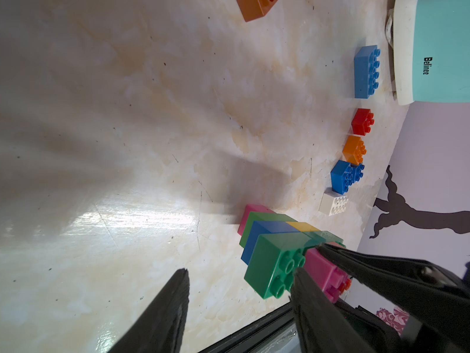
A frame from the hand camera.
The small square pink plastic brick at (329, 277) lies to the gripper's right.
Along its own axes, the gripper should go toward the blue brick at (366, 64) by 18.3 cm to the right and 8.6 cm up.
The forward offset of the small square pink plastic brick at (329, 277) from the gripper's fingertips along the gripper's pointing direction is 2.5 cm.
